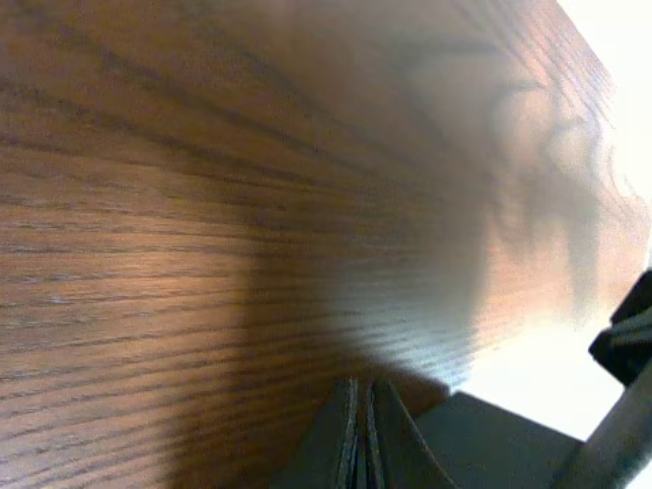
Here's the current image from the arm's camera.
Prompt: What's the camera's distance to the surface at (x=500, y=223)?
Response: 308 millimeters.

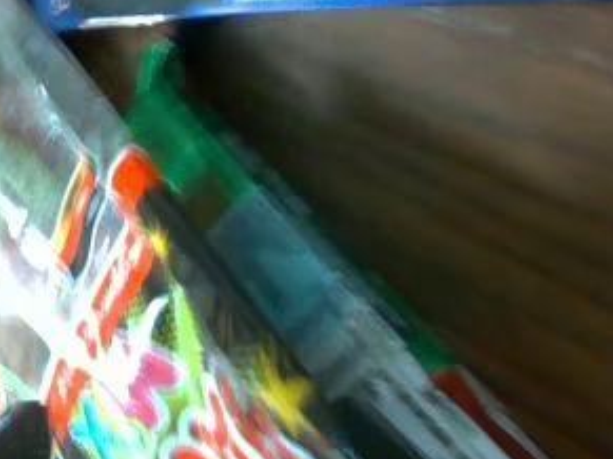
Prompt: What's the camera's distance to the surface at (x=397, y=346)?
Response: 95 millimeters.

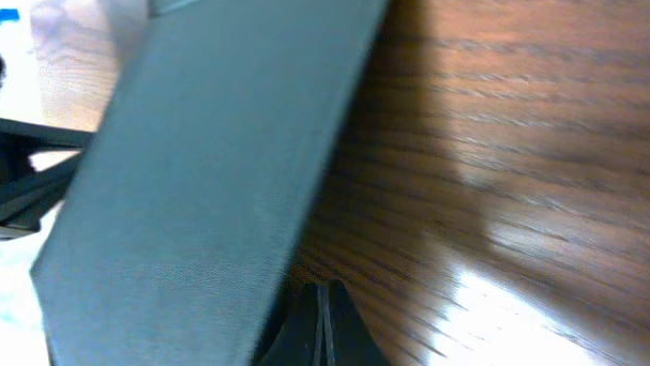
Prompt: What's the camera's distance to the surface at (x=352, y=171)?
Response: 122 millimeters.

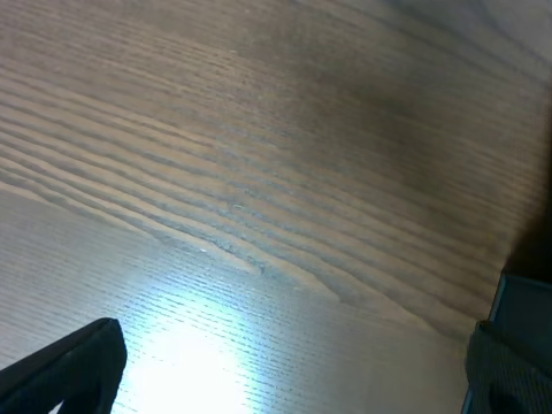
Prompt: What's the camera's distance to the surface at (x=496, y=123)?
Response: 266 millimeters.

